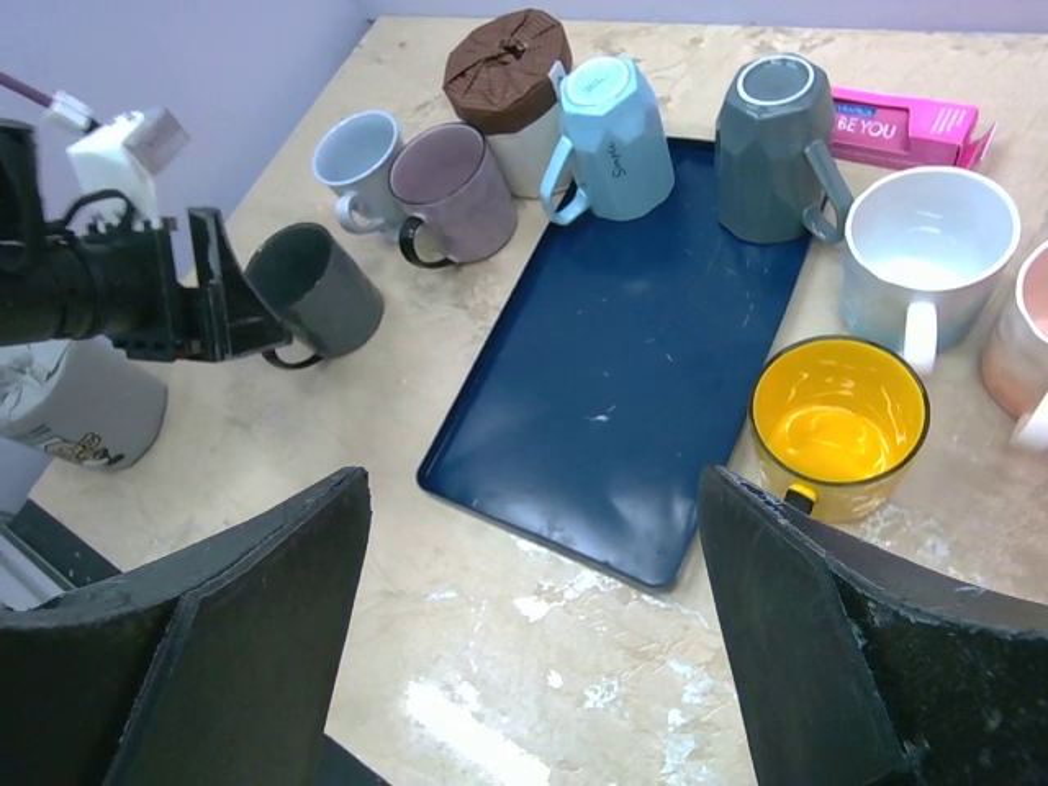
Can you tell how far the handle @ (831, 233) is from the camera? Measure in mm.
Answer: 456 millimeters
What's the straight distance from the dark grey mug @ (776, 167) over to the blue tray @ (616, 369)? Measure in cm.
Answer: 17.7 centimeters
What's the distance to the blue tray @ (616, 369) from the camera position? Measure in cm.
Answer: 49.1 centimeters
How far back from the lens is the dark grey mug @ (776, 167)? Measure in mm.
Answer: 428 millimeters
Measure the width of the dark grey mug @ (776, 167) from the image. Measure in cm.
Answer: 7.2 centimeters
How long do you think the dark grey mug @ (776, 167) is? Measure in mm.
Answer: 126 millimeters
